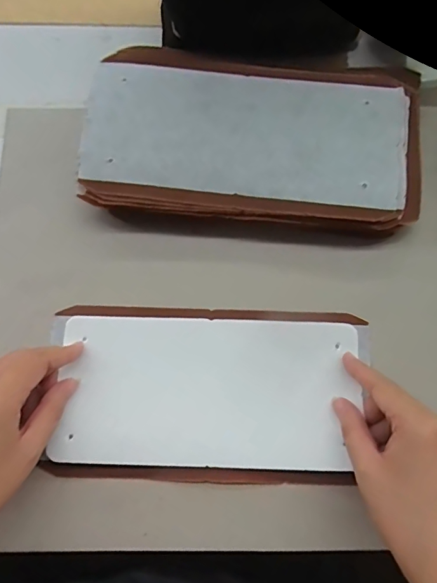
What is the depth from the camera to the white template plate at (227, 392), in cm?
34.2
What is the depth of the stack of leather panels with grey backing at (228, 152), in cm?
37.3
